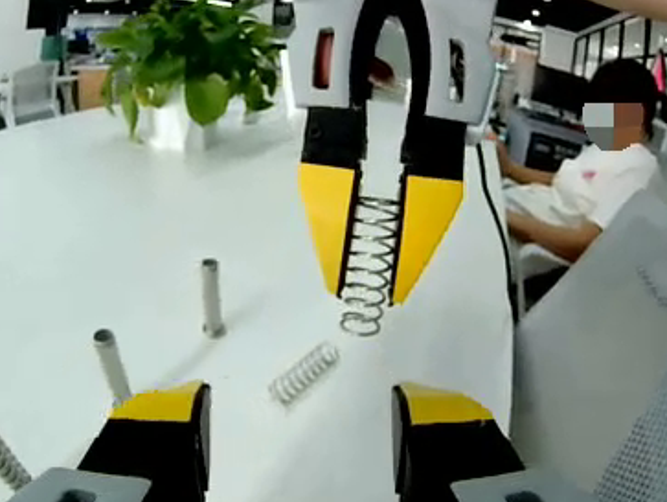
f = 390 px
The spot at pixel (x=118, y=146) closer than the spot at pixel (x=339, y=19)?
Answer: No.
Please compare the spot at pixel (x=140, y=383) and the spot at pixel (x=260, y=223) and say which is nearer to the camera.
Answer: The spot at pixel (x=140, y=383).
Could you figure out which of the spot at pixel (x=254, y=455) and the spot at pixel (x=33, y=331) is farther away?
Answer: The spot at pixel (x=33, y=331).
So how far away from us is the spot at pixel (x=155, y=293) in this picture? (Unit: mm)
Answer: 289 millimeters.
